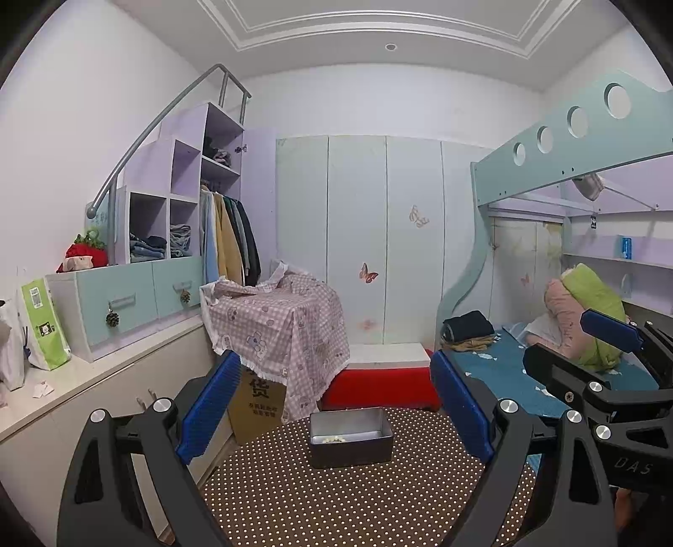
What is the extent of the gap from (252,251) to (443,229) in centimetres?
128.4

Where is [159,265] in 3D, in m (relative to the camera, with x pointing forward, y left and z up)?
(0.891, 0.736, 0.067)

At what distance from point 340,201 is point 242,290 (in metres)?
0.88

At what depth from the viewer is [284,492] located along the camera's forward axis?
312mm

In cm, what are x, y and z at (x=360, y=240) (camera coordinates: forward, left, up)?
(172.2, -15.2, 27.3)

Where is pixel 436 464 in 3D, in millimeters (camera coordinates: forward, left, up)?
(357, -178, -328)

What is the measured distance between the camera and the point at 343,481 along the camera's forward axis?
0.34 metres

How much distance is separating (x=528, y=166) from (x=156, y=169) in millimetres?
1738

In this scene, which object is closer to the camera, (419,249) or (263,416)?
(263,416)

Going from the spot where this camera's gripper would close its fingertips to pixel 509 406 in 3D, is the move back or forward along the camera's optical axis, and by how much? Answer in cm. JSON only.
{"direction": "back", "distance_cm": 6.2}

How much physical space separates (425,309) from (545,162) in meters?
1.25

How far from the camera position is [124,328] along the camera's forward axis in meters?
0.69

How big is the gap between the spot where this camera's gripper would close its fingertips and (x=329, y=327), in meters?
1.34

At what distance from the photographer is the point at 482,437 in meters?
0.06

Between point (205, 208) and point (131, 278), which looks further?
point (205, 208)

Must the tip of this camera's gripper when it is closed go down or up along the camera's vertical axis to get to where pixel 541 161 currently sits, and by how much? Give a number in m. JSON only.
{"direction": "up", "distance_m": 0.549}

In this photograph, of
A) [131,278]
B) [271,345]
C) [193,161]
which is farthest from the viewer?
[193,161]

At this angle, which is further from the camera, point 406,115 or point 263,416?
point 406,115

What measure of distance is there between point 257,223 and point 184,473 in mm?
1762

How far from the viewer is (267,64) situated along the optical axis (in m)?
1.54

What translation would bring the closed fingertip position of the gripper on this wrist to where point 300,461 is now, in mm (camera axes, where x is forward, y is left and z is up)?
(262, 67, -295)

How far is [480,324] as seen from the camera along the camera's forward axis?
1471 mm

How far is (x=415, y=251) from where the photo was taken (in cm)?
169.6

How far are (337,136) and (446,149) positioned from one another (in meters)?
0.79

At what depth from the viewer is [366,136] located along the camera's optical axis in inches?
63.77

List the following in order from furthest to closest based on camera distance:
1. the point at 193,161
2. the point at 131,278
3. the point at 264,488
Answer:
the point at 193,161 > the point at 131,278 > the point at 264,488

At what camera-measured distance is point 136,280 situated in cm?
75.9
